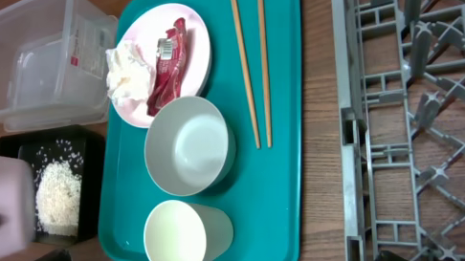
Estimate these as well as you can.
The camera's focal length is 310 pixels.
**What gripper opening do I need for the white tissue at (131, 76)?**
roughly 7.3 centimetres

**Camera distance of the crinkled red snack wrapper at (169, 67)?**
roughly 44.0 centimetres

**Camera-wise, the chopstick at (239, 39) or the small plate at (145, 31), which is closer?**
the chopstick

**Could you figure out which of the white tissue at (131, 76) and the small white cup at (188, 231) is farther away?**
the white tissue

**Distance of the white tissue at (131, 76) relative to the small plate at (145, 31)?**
roughly 7.8 centimetres

